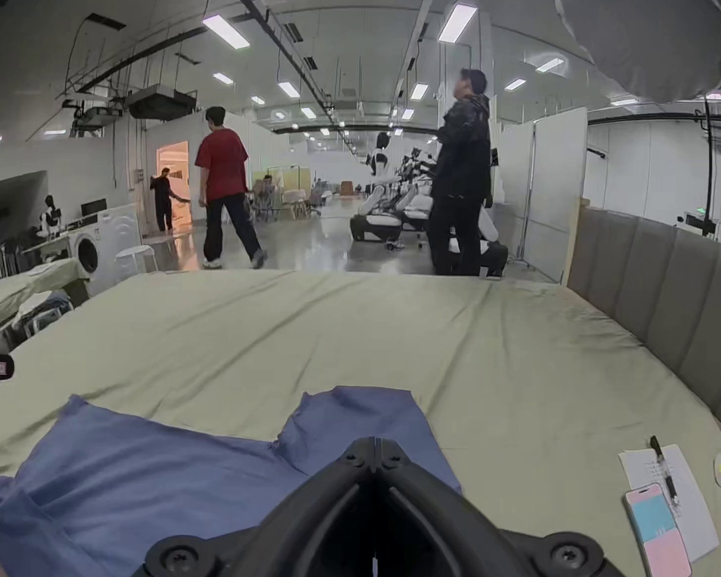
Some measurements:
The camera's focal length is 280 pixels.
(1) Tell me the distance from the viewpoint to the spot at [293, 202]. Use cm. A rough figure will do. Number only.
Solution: 696
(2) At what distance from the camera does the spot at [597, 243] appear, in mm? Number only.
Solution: 797
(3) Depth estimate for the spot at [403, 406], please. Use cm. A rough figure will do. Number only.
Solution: 38
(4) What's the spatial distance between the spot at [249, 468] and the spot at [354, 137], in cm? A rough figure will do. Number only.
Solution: 844
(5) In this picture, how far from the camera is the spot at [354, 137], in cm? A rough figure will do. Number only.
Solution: 741
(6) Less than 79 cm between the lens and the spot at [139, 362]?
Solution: Yes.
